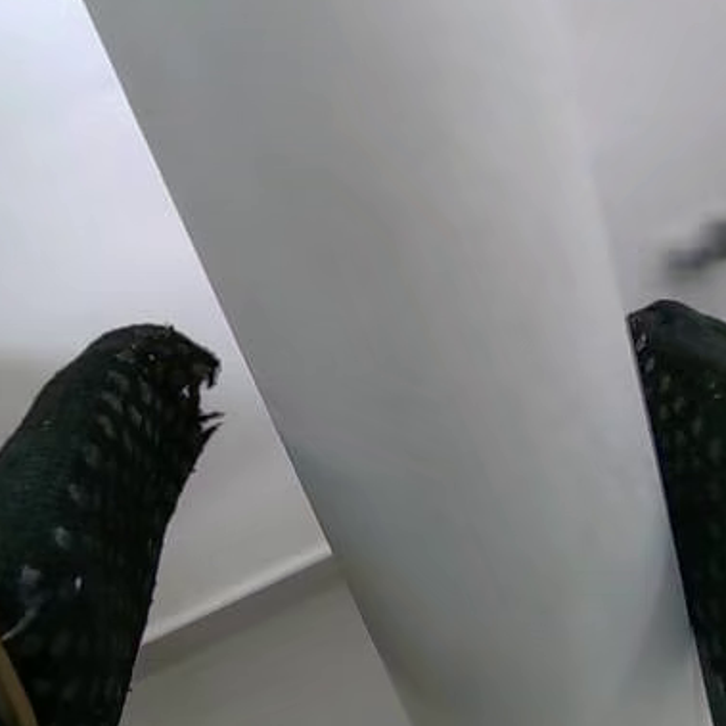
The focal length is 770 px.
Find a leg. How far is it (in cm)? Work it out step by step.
Location: (370, 303)
Edge pixels: (253, 373), (600, 219)
Apparent size = √((600 − 253)² + (373 − 219)²) = 380 px
Actual size ≈ 3.4 cm
Distance from the camera = focal length × actual size / apparent size = 770 × 3.4 / 380 = 6.9 cm
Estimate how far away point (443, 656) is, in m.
0.081
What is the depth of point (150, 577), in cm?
7.6
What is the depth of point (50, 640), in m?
0.060
